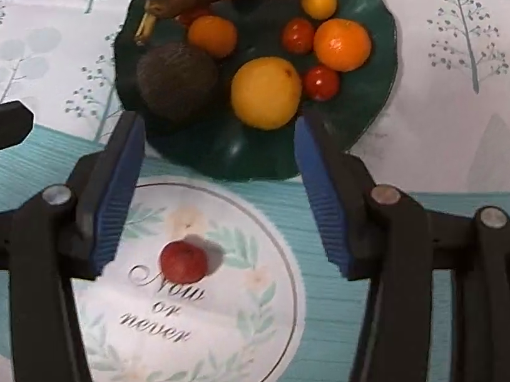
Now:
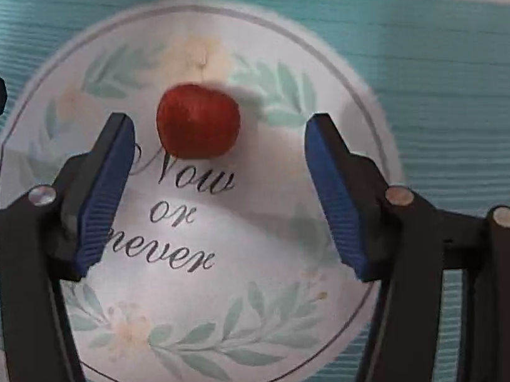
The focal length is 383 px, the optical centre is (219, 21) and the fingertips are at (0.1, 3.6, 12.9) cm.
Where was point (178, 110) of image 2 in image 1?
[172, 254]
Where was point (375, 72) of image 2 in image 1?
[298, 239]
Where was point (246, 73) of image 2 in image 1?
[215, 232]
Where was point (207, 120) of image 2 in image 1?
[189, 262]
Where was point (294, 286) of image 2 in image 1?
[235, 354]
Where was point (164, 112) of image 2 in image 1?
[164, 254]
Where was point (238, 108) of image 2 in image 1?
[207, 258]
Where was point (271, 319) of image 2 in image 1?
[220, 371]
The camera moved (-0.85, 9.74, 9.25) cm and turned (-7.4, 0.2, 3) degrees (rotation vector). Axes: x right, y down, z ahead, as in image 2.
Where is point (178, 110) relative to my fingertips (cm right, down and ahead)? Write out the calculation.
Same point in image 1: (172, 254)
Lens distortion: too large to triangulate
Depth by eye ≈ 14.4 cm
Right of the camera = (x - centre x) × depth / focal length = (178 - 219) × 14.4 / 383 = -1.5 cm
Down from the camera = (y - centre y) × depth / focal length = (110 - 21) × 14.4 / 383 = 3.3 cm
Offset = (right, down, depth) - fingertips = (-1.5, 3.3, 14.4) - (0.1, 3.6, 12.9) = (-1.6, -0.3, 1.5) cm
Between the fingers? maybe
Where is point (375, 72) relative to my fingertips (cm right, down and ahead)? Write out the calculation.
Same point in image 1: (298, 239)
Lens distortion: too large to triangulate
Depth by eye ≈ 16.3 cm
Right of the camera ≈ 7.1 cm
Down from the camera ≈ 2.3 cm
Offset = (right, down, depth) - fingertips = (7.1, 2.3, 16.3) - (0.1, 3.6, 12.9) = (7.0, -1.3, 3.4) cm
Between the fingers? no
